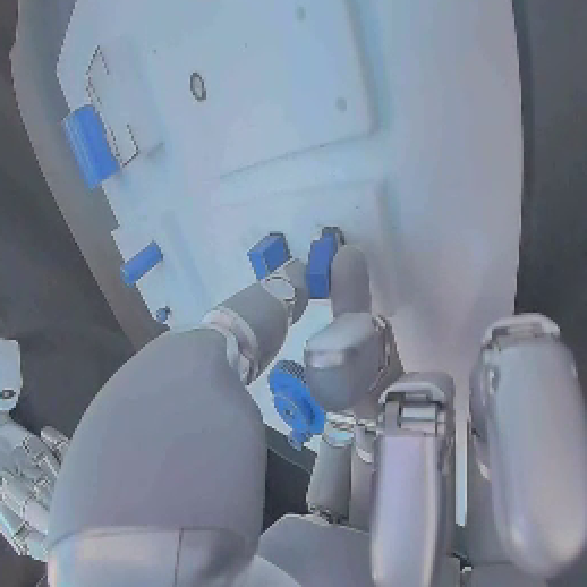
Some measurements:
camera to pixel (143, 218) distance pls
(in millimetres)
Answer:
275 millimetres
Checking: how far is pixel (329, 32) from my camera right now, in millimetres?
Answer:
97 millimetres
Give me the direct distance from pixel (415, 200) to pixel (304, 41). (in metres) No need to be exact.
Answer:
0.06 metres
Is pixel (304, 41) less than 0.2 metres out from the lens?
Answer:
yes
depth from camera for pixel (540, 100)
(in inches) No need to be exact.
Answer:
3 inches
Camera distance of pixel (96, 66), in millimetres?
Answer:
180 millimetres
